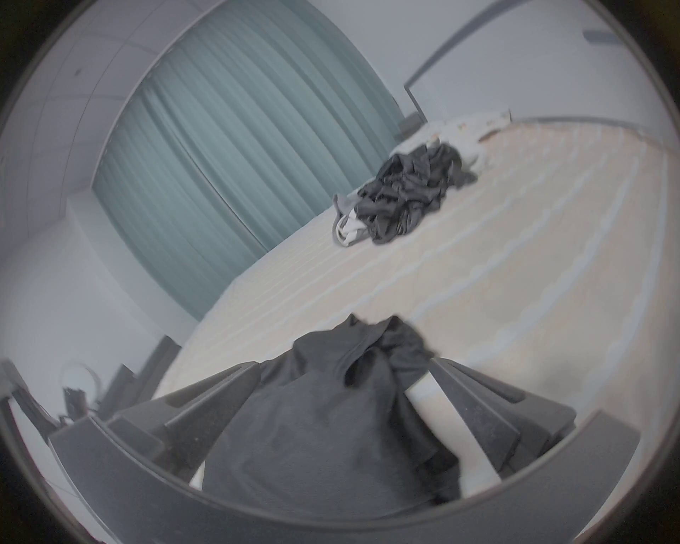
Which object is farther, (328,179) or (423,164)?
(328,179)

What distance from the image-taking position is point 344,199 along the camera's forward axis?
0.462 m

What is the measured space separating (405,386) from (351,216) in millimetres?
364

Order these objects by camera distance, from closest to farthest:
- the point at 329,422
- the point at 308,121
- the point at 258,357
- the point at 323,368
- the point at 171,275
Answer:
the point at 329,422 → the point at 323,368 → the point at 258,357 → the point at 308,121 → the point at 171,275

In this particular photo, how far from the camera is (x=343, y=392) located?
14.9cm

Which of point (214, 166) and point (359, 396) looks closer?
point (359, 396)

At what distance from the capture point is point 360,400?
0.444 ft

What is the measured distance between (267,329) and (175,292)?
2.468 metres

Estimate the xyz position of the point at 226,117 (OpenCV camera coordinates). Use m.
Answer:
(-0.949, -1.300, 1.092)

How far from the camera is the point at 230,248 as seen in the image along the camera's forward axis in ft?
5.418

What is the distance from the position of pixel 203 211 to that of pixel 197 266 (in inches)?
24.99

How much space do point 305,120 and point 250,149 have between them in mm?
504

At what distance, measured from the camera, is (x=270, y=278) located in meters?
0.718

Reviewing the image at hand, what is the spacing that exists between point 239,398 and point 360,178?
1618mm

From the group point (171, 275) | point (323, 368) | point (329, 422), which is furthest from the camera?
point (171, 275)

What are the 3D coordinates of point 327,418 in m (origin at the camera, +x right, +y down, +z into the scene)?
(-0.011, 0.130, 0.137)

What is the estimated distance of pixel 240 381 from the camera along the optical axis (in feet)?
0.232

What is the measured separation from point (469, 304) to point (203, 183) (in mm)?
1998

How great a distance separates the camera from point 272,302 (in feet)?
1.598

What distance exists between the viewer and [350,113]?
1186mm

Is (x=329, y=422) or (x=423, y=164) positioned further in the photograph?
(x=423, y=164)

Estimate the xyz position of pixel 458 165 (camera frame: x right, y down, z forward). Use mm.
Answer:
(270, -243, 336)

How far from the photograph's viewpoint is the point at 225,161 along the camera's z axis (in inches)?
50.17
